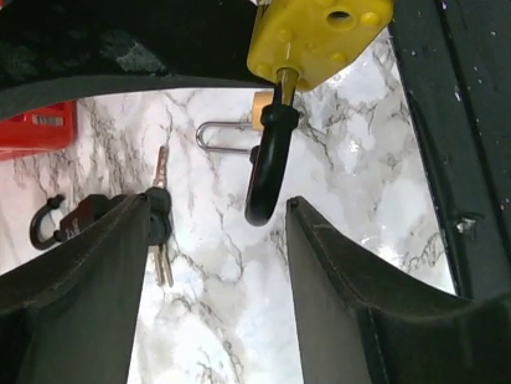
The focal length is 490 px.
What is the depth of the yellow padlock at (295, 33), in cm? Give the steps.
Real size ~ 3.0 cm
Edges: (254, 28), (368, 43)
Size in pixels = sqrt((368 - 254)**2 + (43 - 28)**2) = 115 px
Distance from the camera = focal length * real size / size in pixels = 490 * 3.0 / 115 = 12.8 cm
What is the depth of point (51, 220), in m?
0.469
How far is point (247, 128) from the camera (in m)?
0.383
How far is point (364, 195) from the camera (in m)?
0.338
